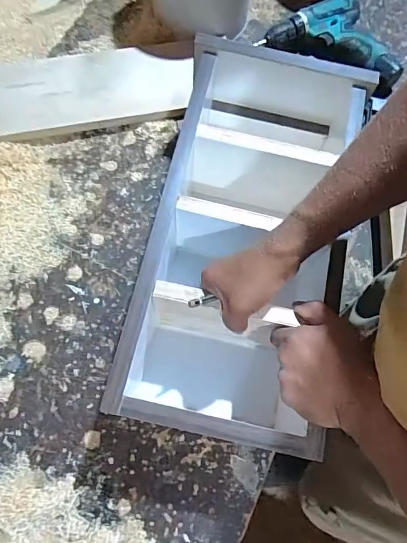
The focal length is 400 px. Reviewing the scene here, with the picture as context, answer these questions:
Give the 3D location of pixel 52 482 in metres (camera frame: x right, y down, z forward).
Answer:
(-0.182, 0.254, 0.481)

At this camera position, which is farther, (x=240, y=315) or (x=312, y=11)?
(x=312, y=11)

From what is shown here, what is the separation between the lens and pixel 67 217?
0.604 metres

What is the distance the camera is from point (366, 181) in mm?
322

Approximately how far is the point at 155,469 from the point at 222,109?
50.3cm

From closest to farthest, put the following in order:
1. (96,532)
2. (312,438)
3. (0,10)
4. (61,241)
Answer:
(312,438), (96,532), (61,241), (0,10)

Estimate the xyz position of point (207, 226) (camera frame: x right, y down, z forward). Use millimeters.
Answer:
(5, -53, 469)

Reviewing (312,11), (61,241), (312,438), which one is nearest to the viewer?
(312,438)

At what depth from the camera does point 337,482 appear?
0.512 meters

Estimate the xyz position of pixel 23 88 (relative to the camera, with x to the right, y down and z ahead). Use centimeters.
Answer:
(-28.9, -29.2, 64.7)

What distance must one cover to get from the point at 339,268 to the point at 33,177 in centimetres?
47.8

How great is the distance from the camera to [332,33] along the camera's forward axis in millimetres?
696

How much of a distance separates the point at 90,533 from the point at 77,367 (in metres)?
0.193

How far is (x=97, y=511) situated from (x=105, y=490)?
0.076 feet

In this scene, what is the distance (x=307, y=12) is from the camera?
0.693m

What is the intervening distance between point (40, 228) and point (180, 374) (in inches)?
11.68

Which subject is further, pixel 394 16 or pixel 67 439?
pixel 394 16

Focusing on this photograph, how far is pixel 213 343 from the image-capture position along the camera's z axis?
1.780 ft

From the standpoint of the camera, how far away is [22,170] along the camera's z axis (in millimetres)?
625

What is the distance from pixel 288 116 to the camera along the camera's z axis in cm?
60.0

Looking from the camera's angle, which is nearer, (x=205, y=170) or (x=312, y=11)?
(x=205, y=170)

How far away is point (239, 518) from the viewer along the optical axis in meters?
0.476

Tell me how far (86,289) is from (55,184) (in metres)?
0.179
